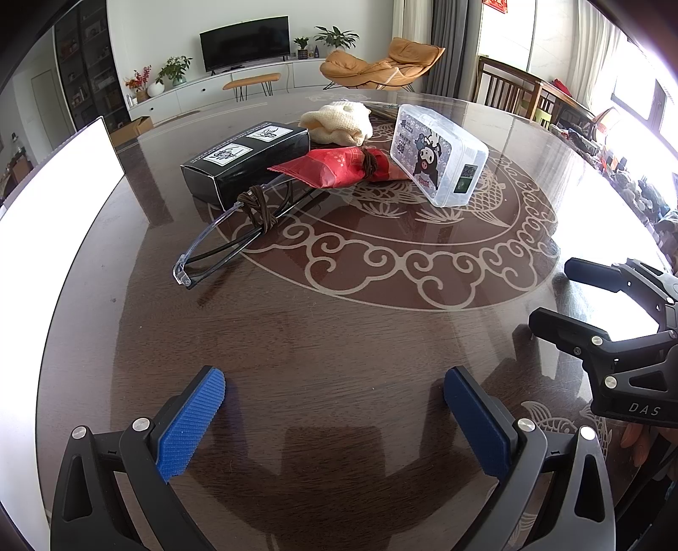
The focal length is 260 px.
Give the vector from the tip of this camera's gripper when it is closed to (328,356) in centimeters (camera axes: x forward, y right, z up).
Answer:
(-0.8, -0.1, 0.6)

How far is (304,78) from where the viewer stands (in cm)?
192.9

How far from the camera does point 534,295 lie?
140 millimetres

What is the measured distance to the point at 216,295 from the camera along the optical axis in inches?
5.57

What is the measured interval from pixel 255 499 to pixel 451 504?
3.40 inches

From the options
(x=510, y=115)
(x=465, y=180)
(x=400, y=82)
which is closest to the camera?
(x=465, y=180)

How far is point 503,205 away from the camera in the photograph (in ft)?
0.64

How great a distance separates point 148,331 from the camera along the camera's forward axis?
128mm

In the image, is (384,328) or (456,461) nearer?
(456,461)

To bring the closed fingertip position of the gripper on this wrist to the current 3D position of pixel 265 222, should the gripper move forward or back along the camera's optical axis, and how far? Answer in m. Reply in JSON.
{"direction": "forward", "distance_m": 0.027}

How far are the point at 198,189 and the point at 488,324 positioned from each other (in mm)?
233

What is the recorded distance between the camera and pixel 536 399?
4.04 inches

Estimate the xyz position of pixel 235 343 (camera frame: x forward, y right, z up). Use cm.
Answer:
(12.5, -4.9, -2.5)

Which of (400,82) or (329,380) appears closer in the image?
(329,380)

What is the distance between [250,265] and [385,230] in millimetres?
91

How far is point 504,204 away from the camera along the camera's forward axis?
0.645 feet

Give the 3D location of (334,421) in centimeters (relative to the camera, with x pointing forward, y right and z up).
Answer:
(10.5, 0.1, -5.5)

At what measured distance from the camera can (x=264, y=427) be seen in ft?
0.34

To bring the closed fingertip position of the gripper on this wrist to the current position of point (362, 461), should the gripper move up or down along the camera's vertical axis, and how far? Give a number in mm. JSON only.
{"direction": "down", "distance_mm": 36}

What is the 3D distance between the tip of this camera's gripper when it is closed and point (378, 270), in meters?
0.06

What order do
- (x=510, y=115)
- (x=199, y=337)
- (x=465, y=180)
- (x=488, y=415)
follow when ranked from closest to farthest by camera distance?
1. (x=488, y=415)
2. (x=199, y=337)
3. (x=465, y=180)
4. (x=510, y=115)

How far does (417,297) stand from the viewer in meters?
0.14

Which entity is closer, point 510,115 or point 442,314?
point 442,314

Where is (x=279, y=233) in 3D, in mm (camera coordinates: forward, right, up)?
(169, -35, 41)

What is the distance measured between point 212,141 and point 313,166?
239 mm

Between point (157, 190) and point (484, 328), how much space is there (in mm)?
312

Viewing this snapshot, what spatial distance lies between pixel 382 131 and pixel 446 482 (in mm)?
343
